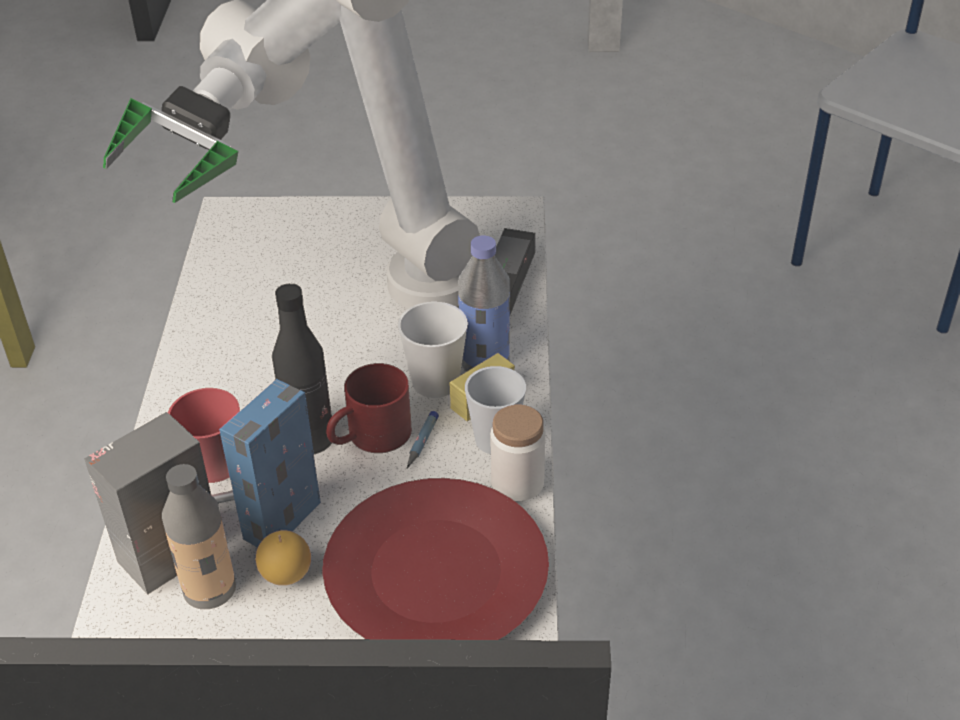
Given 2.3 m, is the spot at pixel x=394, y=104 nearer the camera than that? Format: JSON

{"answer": true}

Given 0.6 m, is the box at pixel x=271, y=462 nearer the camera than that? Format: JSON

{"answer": false}

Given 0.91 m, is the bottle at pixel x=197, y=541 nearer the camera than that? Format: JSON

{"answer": false}

